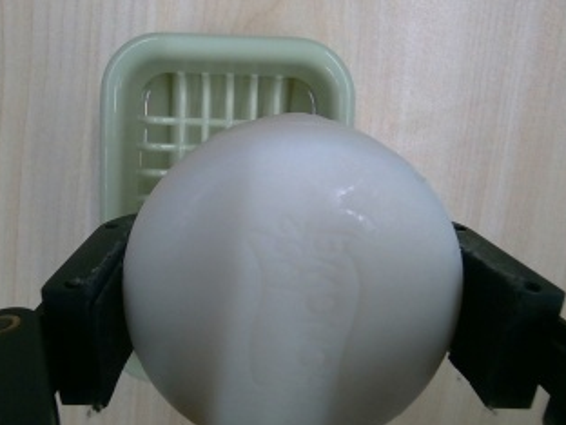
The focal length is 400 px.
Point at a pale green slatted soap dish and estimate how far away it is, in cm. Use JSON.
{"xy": [189, 82], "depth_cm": 14.5}
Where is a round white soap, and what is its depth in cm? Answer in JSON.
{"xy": [294, 256], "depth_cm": 6.6}
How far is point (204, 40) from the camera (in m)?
0.132
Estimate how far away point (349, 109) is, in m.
0.131
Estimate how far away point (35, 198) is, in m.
0.165
